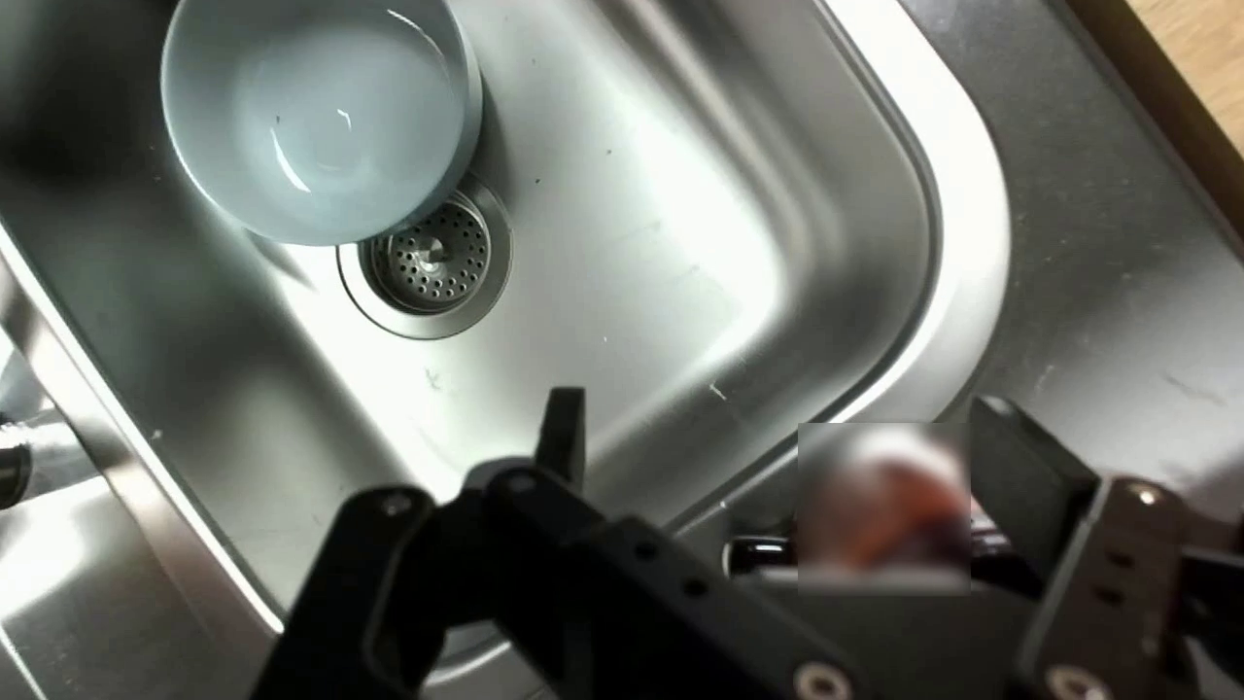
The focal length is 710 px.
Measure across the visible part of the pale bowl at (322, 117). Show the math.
Physical size ~ 17.4 cm
Edges: (165, 123), (480, 123)
Size in the image = 480 - 165 = 315 px
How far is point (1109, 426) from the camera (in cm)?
27.7
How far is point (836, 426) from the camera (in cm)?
29.0
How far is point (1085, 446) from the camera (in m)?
0.279
